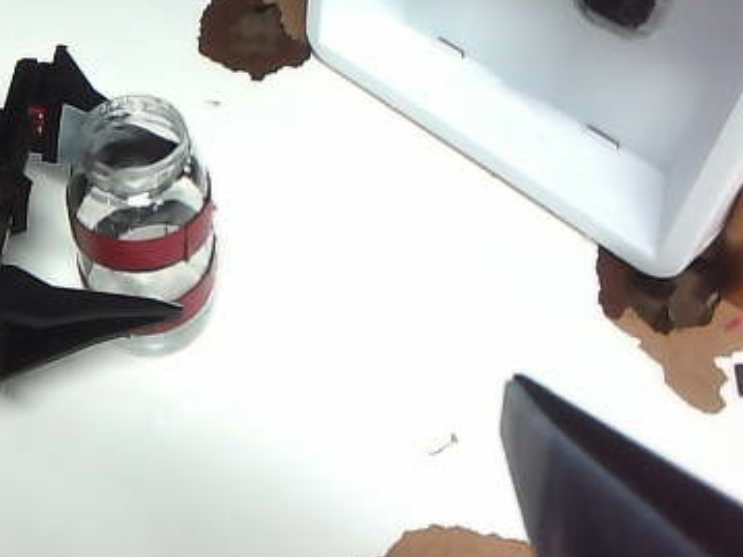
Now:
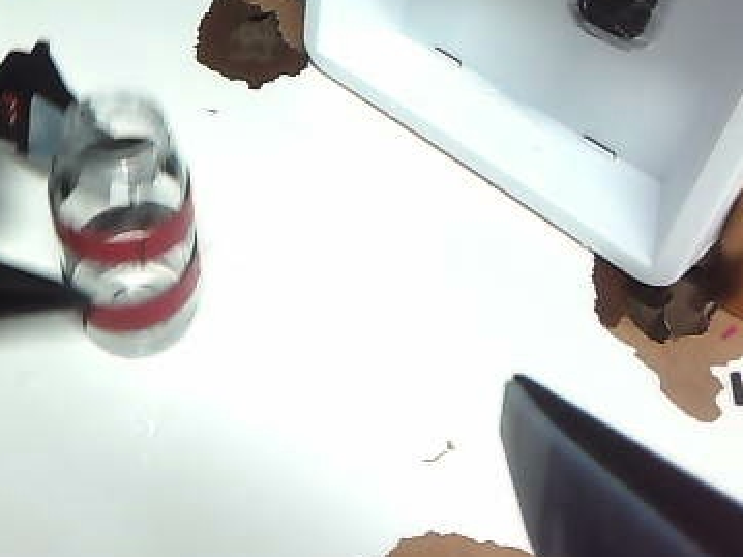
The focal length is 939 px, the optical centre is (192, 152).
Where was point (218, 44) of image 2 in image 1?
[220, 36]
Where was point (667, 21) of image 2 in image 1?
[671, 10]
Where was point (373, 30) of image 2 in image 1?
[375, 20]
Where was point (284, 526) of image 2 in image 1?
[286, 519]
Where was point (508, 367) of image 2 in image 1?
[509, 366]
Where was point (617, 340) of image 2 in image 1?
[621, 331]
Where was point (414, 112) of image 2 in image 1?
[417, 103]
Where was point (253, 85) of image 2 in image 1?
[255, 77]
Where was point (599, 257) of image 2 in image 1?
[603, 249]
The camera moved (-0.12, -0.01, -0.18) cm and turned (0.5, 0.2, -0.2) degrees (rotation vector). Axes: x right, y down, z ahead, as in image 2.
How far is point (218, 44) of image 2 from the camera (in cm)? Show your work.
Match in image 1: (220, 36)
Lens distortion: small
Without the rotation = (220, 36) rotated by (-0.5, -0.2, 0.2) degrees = (217, 44)
Shift in x = 217 - 218 = -1 px, too small to triangulate
Depth by eye ~ 63.0 cm
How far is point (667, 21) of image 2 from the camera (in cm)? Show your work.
Match in image 1: (671, 10)
Lens distortion: small
Without the rotation = (671, 10) rotated by (-0.5, -0.2, 0.2) degrees = (667, 20)
Shift in y = 20 - 21 = -1 px, too small to triangulate
Depth by eye ~ 41.4 cm
